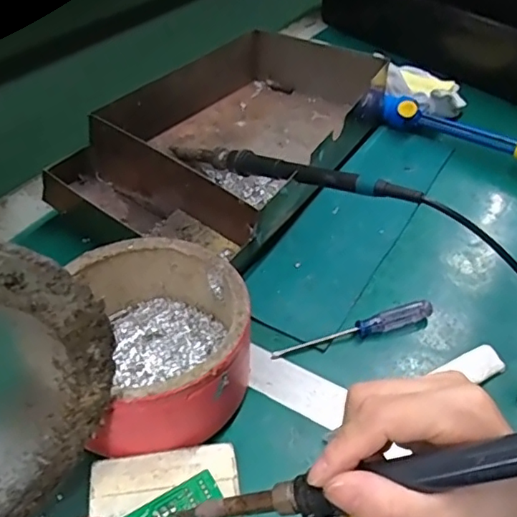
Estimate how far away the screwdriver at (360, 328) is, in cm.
37.7
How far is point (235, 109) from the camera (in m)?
0.477
